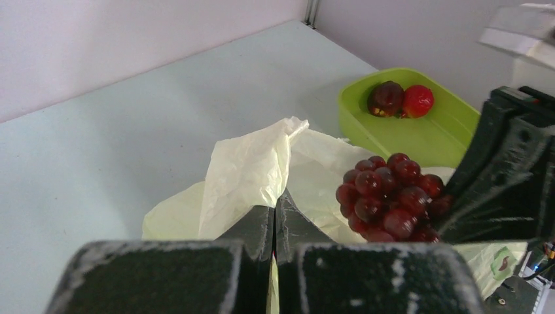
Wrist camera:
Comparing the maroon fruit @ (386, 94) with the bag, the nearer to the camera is the bag.
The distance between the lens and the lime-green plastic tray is 64.8 centimeters.
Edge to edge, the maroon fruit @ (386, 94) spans 7.6 centimeters.
